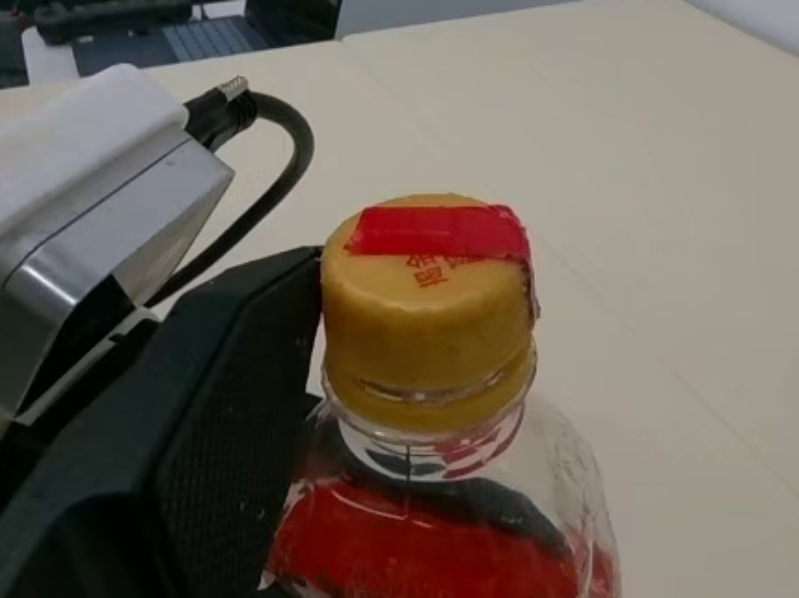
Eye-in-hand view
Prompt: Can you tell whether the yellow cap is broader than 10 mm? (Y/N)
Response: Y

